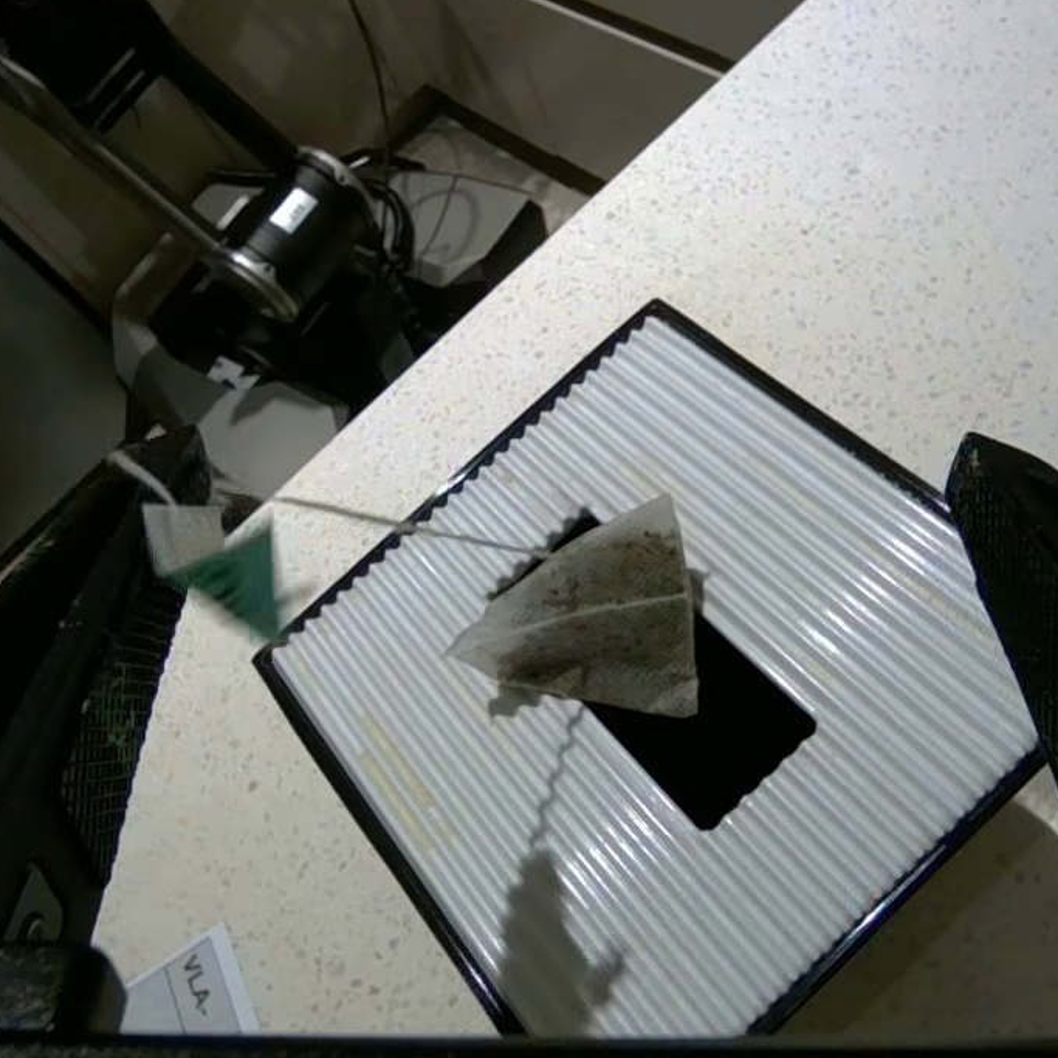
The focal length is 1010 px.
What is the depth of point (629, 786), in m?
0.195
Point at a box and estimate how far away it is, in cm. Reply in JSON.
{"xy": [854, 592], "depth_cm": 19.9}
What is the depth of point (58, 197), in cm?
150.0
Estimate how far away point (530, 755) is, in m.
0.204
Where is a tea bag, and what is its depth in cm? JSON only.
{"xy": [606, 615], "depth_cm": 20.4}
